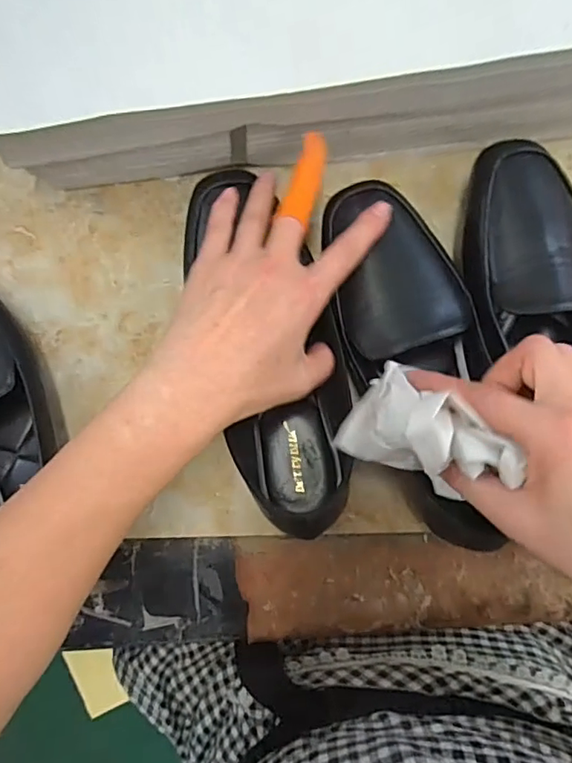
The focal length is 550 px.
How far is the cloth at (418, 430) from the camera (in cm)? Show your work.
Endpoints: (356, 402), (522, 485)
Real span ≈ 9.8 cm
Apparent span = √((522 - 356)² + (485 - 402)²) = 186 px
Depth = focal length × real span / apparent span = 550 × 9.8 / 186 = 29.0 cm
